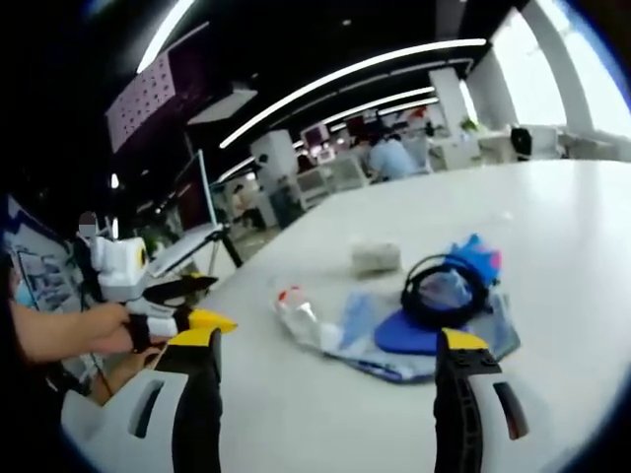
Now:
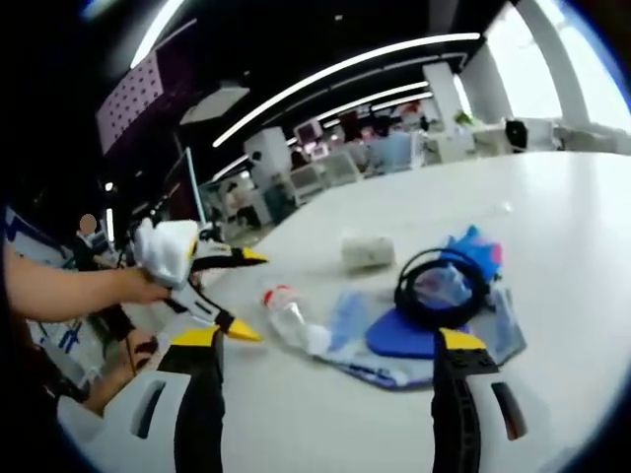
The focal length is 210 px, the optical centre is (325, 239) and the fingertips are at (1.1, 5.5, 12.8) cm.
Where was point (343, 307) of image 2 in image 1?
[353, 307]
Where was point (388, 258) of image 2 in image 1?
[395, 263]
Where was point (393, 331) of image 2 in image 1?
[400, 330]
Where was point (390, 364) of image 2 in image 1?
[397, 359]
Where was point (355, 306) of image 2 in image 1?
[364, 307]
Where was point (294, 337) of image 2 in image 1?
[306, 335]
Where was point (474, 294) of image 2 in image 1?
[474, 297]
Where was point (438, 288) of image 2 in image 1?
[441, 291]
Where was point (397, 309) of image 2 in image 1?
[404, 311]
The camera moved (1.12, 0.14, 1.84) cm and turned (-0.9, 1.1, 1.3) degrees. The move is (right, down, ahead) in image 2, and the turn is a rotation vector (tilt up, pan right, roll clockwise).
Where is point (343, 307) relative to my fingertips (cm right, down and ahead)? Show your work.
In image 1: (353, 307)
Lens distortion: small
Without the rotation = (353, 307) rotated by (0.9, -1.1, -1.3) degrees = (350, 303)
Disparity in x = 350 − 343 = 7 px, too small to triangulate
Estimated depth ≈ 25.3 cm
Right of the camera ≈ 2.3 cm
Down from the camera ≈ 8.5 cm
From the fingertips = (right, down, depth) − fingertips = (2.3, 8.5, 25.3) − (1.1, 5.5, 12.8) = (1.2, 3.0, 12.5) cm
Between the fingers? no
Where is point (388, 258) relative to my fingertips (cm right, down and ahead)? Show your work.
In image 1: (395, 263)
Lens distortion: small
Without the rotation = (395, 263) rotated by (0.9, -1.1, -1.3) degrees = (391, 258)
Disparity in x = 391 − 388 = 3 px, too small to triangulate
Estimated depth ≈ 30.7 cm
Right of the camera ≈ 9.6 cm
Down from the camera ≈ 2.9 cm
From the fingertips = (right, down, depth) − fingertips = (9.6, 2.9, 30.7) − (1.1, 5.5, 12.8) = (8.5, -2.6, 17.9) cm
Between the fingers? no
